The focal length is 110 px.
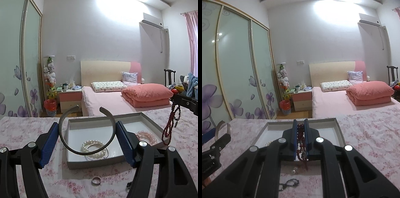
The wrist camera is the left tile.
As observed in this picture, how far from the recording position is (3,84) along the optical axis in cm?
76.5

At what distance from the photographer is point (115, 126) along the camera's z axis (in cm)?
11.5

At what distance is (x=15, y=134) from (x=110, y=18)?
2745 millimetres

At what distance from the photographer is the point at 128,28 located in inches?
84.77

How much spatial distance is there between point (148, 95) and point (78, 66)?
1.570 meters

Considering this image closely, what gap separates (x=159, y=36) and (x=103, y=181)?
11.533 feet

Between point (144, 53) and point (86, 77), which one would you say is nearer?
point (86, 77)

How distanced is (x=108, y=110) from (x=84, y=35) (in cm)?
175.0

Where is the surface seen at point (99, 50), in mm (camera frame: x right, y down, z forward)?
(23, -1073, 2188)

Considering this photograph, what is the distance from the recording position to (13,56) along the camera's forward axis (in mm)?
914

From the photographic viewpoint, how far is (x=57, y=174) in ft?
0.629

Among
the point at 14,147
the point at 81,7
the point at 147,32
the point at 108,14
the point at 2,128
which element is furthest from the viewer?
the point at 147,32

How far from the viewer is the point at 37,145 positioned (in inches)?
2.57

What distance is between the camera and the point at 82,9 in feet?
5.860

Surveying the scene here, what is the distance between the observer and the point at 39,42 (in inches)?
69.43

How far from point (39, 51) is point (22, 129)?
2.114 metres

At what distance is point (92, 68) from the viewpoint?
2211 mm

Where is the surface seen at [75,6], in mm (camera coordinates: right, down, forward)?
(-474, -2170, 1721)

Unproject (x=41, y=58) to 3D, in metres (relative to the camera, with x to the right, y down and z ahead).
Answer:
(-1.227, -0.888, 1.934)

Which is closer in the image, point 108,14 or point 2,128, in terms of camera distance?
point 2,128

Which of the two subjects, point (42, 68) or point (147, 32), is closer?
point (42, 68)

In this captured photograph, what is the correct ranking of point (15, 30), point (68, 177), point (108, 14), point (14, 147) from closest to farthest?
point (68, 177)
point (14, 147)
point (15, 30)
point (108, 14)

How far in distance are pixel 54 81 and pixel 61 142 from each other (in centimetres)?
194.5
